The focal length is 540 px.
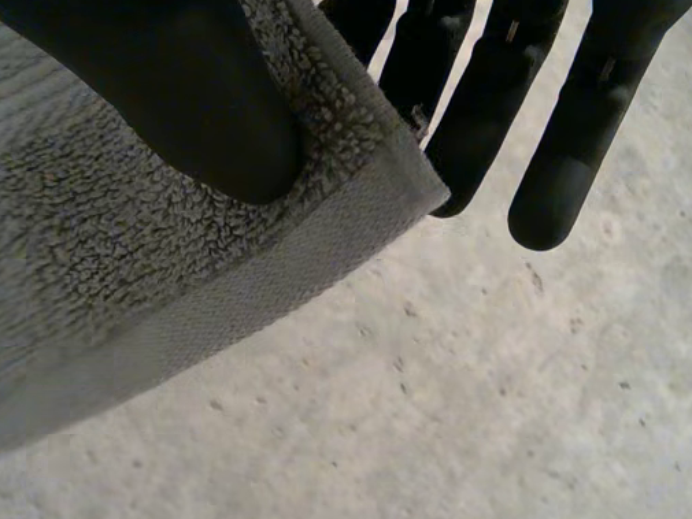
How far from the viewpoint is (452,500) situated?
56.0cm

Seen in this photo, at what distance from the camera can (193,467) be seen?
481mm

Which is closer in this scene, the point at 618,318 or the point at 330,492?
the point at 330,492

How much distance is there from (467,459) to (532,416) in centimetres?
9.5

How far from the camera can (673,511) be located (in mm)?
659

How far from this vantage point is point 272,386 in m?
0.513

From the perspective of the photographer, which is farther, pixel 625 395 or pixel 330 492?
pixel 625 395

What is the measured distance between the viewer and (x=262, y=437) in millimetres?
504

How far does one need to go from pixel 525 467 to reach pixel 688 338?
31.9cm

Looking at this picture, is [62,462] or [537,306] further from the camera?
[537,306]

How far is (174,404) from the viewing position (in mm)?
484

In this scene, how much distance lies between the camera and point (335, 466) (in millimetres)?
522

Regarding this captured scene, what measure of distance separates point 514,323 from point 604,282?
0.157 metres

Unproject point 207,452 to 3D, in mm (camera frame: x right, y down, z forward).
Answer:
(-121, 169, 487)

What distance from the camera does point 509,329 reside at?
0.617 m

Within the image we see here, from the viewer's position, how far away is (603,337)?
0.664m

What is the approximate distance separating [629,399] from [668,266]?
20.0 cm

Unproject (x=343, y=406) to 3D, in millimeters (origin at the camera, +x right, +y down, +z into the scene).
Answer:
(-2, 142, 535)

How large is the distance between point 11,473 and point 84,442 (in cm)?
5.3

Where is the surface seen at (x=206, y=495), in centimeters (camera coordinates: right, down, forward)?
(-12.0, 20.4, 48.2)

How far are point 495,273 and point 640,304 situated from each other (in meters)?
0.231
